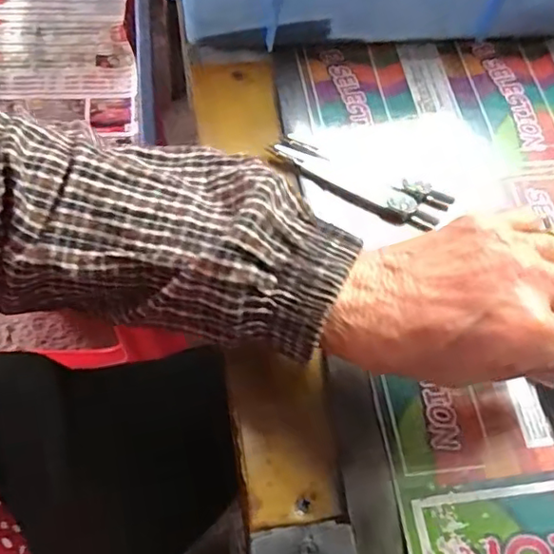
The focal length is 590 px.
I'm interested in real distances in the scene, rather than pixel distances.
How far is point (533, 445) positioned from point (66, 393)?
1.232 ft

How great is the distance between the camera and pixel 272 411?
308 mm

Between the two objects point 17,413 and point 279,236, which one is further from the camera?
point 17,413

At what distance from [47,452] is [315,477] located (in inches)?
12.67

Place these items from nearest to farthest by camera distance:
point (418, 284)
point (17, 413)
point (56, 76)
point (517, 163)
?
1. point (418, 284)
2. point (517, 163)
3. point (17, 413)
4. point (56, 76)

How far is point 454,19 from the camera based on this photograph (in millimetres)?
409

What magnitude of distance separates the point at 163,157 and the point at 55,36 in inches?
15.98

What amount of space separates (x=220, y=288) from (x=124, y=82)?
1.365 feet

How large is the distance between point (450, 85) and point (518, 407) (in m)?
0.22

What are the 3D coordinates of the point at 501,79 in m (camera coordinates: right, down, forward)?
(0.156, -0.141, 0.425)

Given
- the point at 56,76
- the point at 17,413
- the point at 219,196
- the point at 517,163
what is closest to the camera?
the point at 219,196

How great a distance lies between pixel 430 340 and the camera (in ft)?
0.80

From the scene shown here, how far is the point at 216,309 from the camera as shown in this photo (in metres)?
0.25

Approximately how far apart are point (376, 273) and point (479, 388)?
0.11 m

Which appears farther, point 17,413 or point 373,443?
point 17,413

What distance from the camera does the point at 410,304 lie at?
0.813 ft

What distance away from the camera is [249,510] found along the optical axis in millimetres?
286

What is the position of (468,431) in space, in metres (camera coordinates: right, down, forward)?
(0.097, 0.079, 0.316)

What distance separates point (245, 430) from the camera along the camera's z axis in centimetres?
30.3

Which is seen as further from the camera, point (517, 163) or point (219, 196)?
point (517, 163)

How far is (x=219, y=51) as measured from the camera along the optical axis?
401 mm

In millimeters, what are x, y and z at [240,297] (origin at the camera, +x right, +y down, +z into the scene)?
(-16, 8, 248)

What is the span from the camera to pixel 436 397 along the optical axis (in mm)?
320
